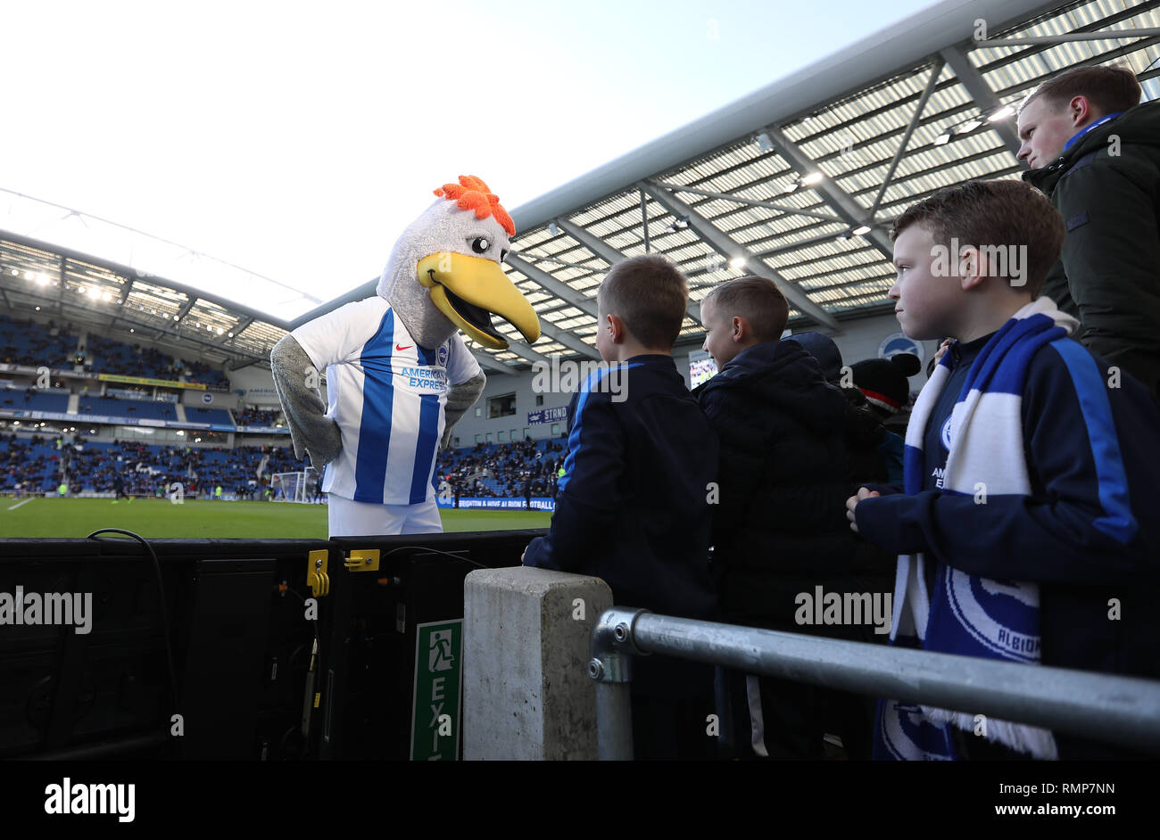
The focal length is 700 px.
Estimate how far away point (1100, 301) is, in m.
1.324
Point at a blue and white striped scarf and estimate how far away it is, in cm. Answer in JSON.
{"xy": [955, 589], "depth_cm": 107.4}
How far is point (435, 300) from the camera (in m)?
2.137
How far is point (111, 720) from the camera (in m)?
1.252
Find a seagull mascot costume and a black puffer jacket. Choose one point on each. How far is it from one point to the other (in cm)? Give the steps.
Seagull mascot costume: pixel (402, 364), depth ≈ 211.1 cm
Black puffer jacket: pixel (782, 484), depth ≈ 157.4 cm
Offset across the image ≈ 103.6 cm
Depth offset = 211.1 − 157.4 = 53.7 cm
Distance = √(offset across the image² + depth offset²) = √(103.6² + 53.7²) = 116.7 cm
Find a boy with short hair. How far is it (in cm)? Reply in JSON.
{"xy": [642, 495], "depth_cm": 138.0}
